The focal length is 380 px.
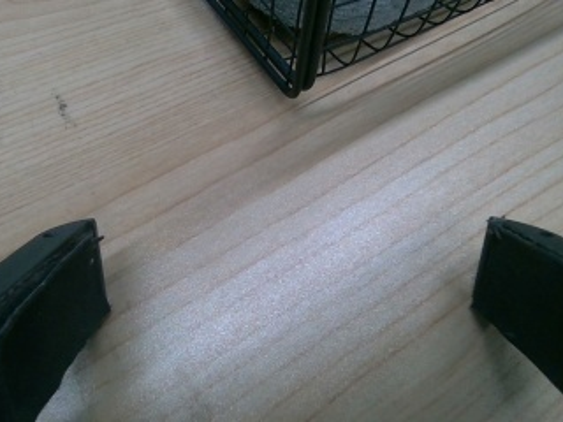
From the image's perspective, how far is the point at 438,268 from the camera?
4.15 inches

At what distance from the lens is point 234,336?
0.093 metres

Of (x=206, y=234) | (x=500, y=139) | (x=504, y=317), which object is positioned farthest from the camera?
(x=500, y=139)

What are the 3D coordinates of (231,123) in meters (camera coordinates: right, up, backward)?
(-0.016, 0.028, -0.122)

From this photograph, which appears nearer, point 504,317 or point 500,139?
point 504,317

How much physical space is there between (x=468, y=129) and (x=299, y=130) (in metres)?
0.054

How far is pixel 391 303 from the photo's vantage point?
10.0cm

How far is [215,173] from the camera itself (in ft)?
0.373

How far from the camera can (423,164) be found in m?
0.120

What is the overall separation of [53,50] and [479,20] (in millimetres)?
160

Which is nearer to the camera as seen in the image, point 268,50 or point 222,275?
point 222,275

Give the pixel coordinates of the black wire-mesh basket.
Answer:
[298,53]

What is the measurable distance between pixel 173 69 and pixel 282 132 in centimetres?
4.7

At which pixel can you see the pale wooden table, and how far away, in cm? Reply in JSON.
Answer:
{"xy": [166, 150], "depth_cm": 11.6}

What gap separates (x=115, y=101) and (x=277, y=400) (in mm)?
104

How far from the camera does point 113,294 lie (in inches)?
3.75

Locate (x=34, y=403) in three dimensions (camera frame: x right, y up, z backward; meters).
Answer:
(-0.041, -0.032, -0.059)

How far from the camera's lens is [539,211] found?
11.5 cm

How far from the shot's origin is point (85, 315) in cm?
7.3
